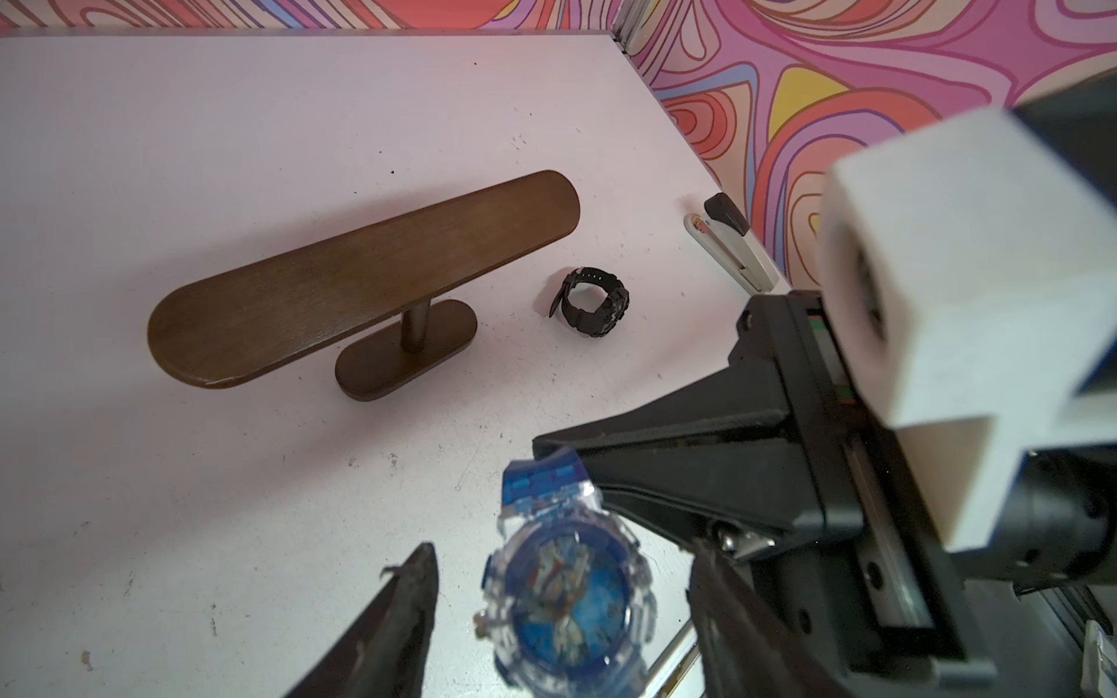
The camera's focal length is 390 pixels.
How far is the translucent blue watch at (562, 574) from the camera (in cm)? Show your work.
True size ~ 4.1 cm
Endpoints: (487, 561), (652, 590)
Size in pixels = sqrt((652 - 487)**2 + (590 - 561)**2) = 168 px
Distance from the camera = focal length * true size / size in pixels = 390 * 4.1 / 168 = 9.5 cm
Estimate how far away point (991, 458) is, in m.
0.069
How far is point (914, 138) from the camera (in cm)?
5.8
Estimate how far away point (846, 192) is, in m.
0.059
